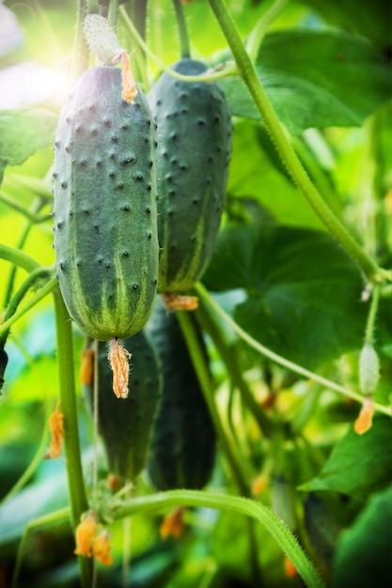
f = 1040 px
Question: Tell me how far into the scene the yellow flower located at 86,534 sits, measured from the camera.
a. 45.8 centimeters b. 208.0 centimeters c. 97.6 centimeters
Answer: a. 45.8 centimeters

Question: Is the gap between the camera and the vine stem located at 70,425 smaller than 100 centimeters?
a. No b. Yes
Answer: b. Yes

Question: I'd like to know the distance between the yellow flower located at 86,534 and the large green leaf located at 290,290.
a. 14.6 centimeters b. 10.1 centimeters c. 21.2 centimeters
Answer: c. 21.2 centimeters

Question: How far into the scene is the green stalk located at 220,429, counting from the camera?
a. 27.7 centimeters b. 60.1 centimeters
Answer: b. 60.1 centimeters

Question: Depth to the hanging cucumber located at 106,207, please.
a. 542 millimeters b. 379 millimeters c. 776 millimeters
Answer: b. 379 millimeters

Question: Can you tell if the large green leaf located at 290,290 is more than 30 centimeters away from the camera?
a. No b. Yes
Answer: b. Yes

